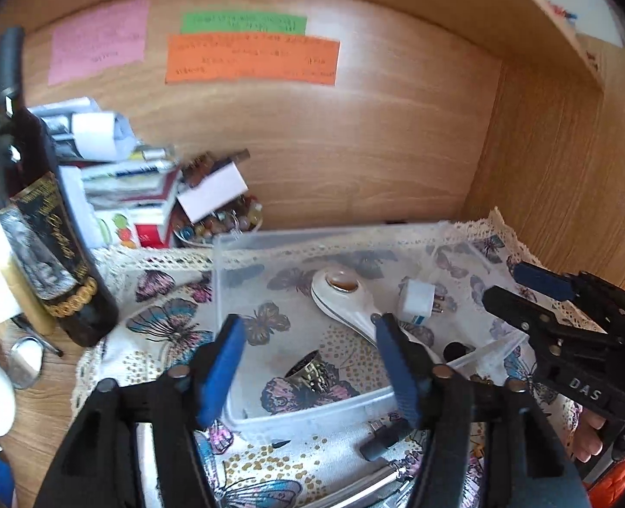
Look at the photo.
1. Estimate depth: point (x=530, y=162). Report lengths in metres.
It's roughly 0.307 metres from the lens.
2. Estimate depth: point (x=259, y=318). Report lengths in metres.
It's roughly 0.240 metres from the lens.
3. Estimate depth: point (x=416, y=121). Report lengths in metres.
It's roughly 0.347 metres from the lens.
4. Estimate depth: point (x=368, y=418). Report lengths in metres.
It's roughly 0.171 metres from the lens.
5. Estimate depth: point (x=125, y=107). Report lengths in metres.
It's roughly 0.224 metres from the lens.
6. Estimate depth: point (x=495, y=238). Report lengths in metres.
It's roughly 0.391 metres from the lens.
